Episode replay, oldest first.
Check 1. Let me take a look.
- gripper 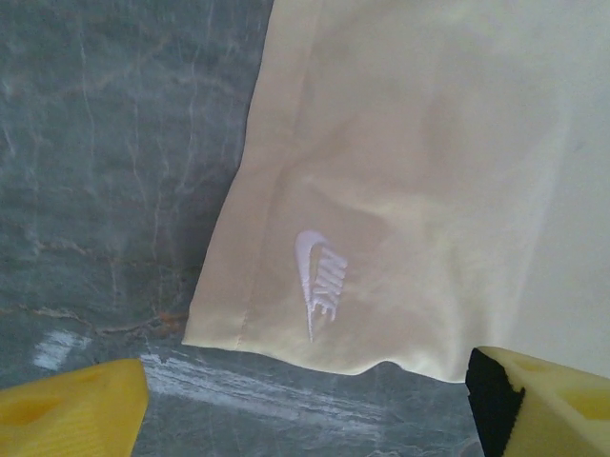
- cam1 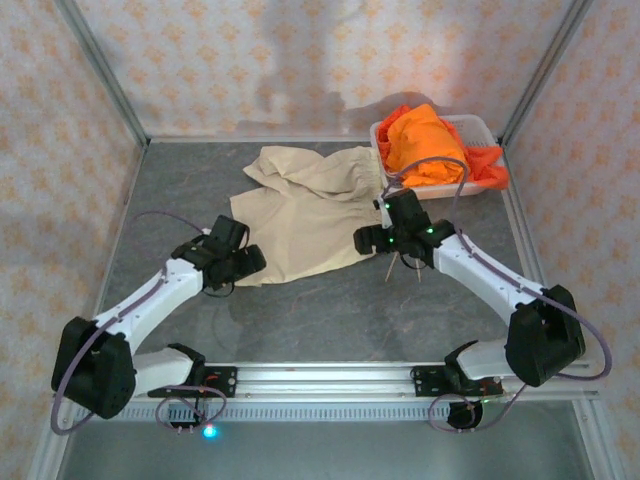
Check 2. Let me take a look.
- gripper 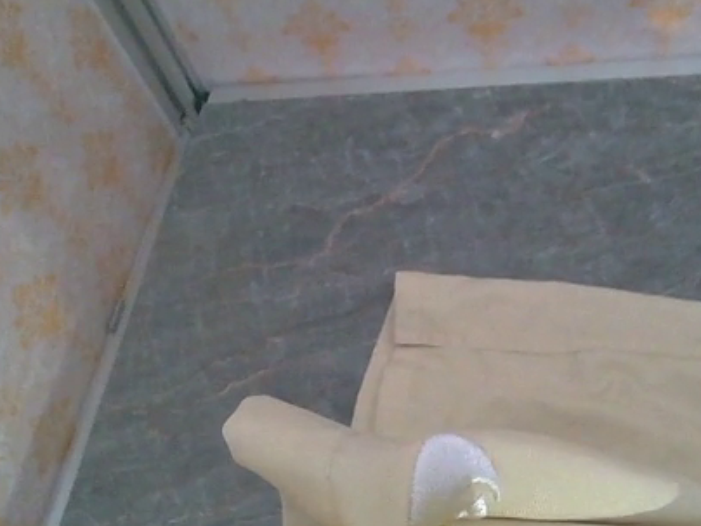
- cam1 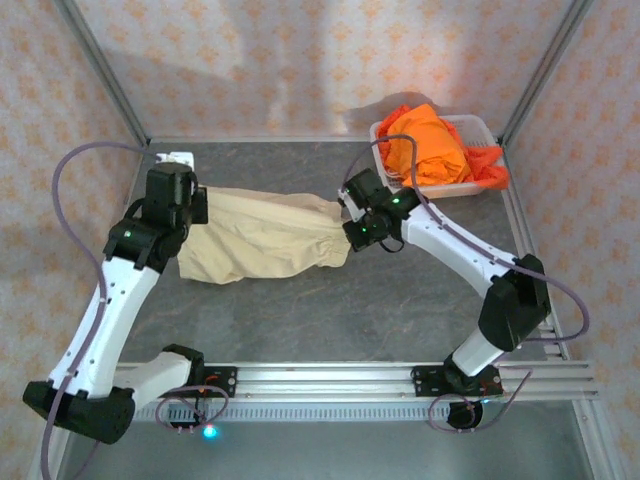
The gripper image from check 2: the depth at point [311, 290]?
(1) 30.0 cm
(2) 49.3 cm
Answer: 2
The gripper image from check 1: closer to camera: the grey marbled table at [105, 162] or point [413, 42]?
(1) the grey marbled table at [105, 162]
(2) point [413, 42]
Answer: 1
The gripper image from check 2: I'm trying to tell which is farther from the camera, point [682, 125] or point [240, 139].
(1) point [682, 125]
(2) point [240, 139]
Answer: 2
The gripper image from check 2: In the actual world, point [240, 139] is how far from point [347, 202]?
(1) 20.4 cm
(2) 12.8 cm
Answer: 2
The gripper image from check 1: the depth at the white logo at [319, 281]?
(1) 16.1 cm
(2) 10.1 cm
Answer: 1
